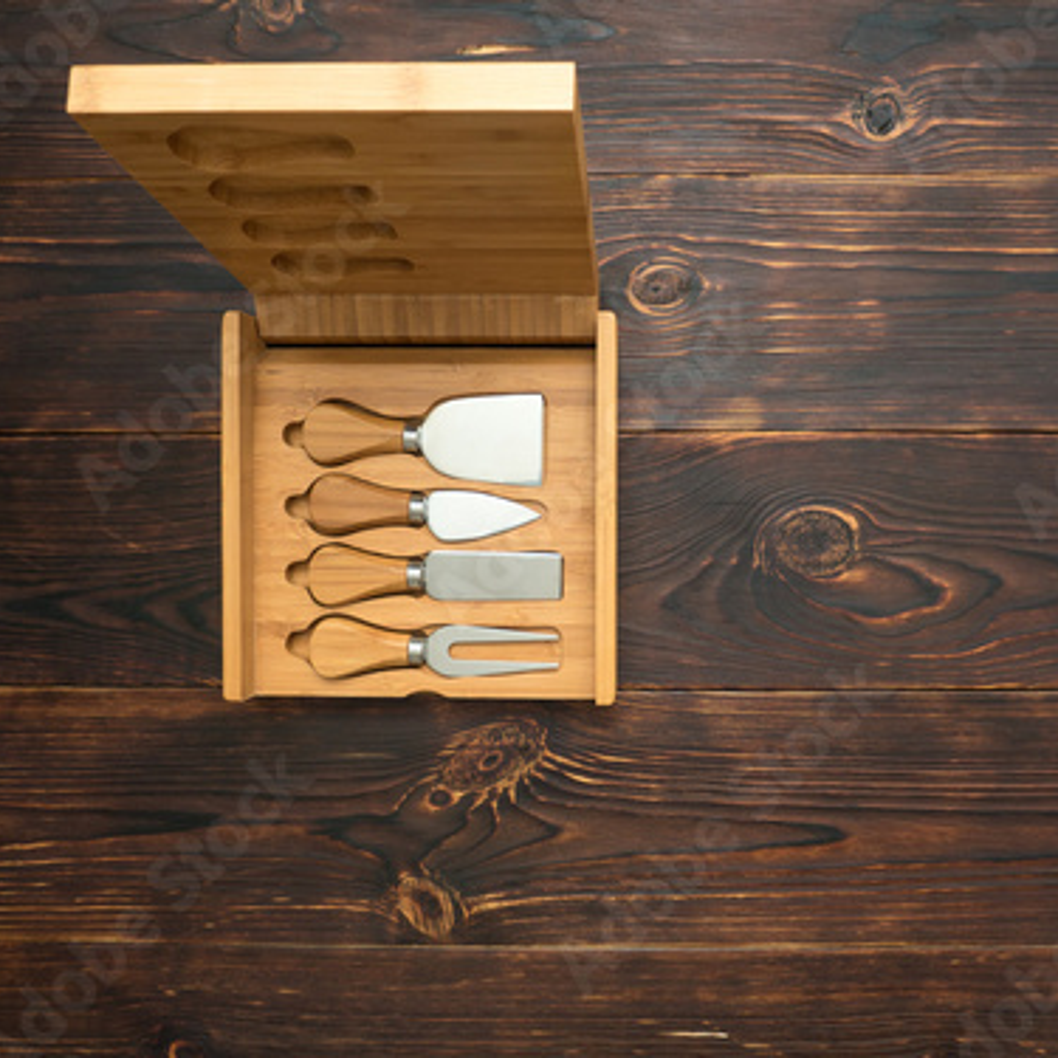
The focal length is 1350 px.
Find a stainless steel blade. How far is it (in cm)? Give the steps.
Pixel: (495, 574)
Edge pixels: (424, 574), (562, 574)
Size in pixels = 562 - 424 = 138 px
True size: about 7.0 cm
Depth = focal length * true size / size in pixels = 1350 * 7.0 / 138 = 68.5 cm
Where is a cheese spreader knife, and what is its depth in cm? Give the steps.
Pixel: (427, 574)
Edge pixels: (286, 574), (562, 574)
Size in pixels = 562 - 286 = 276 px
True size: about 14.0 cm
Depth = focal length * true size / size in pixels = 1350 * 14.0 / 276 = 68.5 cm
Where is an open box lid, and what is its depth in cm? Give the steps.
Pixel: (368, 193)
Edge pixels: (69, 108), (593, 249)
Size in pixels = sqrt((593 - 69)^2 + (249 - 108)^2) = 543 px
True size: about 21.3 cm
Depth = focal length * true size / size in pixels = 1350 * 21.3 / 543 = 53.0 cm
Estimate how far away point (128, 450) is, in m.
0.733
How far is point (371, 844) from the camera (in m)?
0.729
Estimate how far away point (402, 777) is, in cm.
72.8
